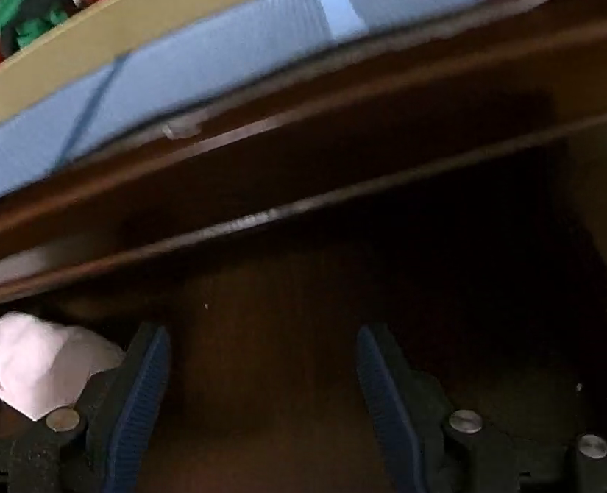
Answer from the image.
Between point 572,28 and point 141,26, what's closest to the camera? Tell me briefly.
=> Point 572,28 is in front.
Point 58,243 — depth? Tell me briefly.
=> Approximately 6.3 inches.
What is the depth value of point 576,185? Tell me briefly.
=> Roughly 6.9 inches from the viewpoint.
How much distance separates the camera from point 218,0? Tell me briefly.
=> The camera is 7.4 inches from point 218,0.
Estimate the distance from the camera to point 132,378. Tell me briefly.
=> Roughly 3.5 inches from the viewpoint.
Give me the depth of point 282,382. Tell me briefly.
=> I'd say 9.4 inches.
Measure how far point 58,243 and point 132,378 are from each other. Tell me briefly.
=> Roughly 3.8 inches.
